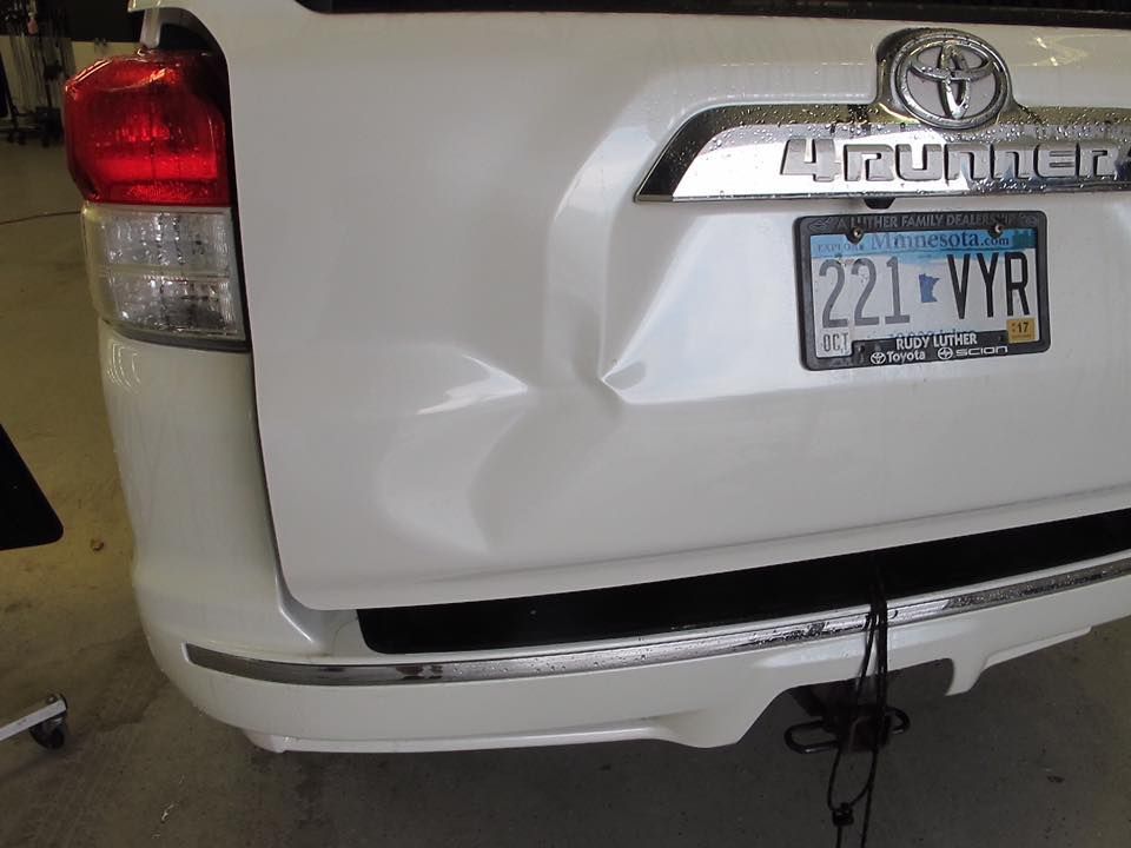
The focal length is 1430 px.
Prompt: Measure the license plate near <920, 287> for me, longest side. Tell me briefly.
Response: About 1.0 ft.

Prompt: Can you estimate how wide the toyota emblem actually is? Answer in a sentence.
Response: I'd put it at 0.5 ft.

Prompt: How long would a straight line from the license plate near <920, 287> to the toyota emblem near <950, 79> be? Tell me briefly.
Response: Around 0.9 ft, point to point.

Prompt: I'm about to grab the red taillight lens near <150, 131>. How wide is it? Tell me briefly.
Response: Best guess: 0.7 ft.

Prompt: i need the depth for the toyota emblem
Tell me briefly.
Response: About 5.8 ft from the camera.

